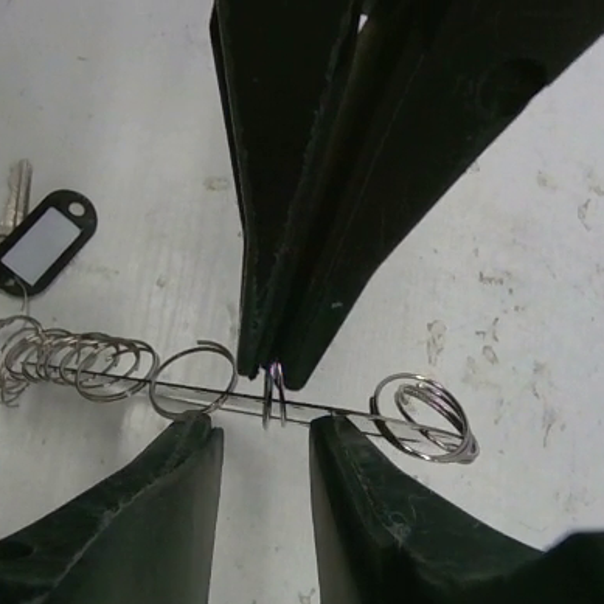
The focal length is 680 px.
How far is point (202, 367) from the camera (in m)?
0.267
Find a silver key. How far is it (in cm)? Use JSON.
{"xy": [22, 170], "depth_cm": 25.4}
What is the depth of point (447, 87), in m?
0.088
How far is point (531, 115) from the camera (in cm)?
37.5
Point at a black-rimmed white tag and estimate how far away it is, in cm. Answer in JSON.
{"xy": [50, 238], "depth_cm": 25.3}
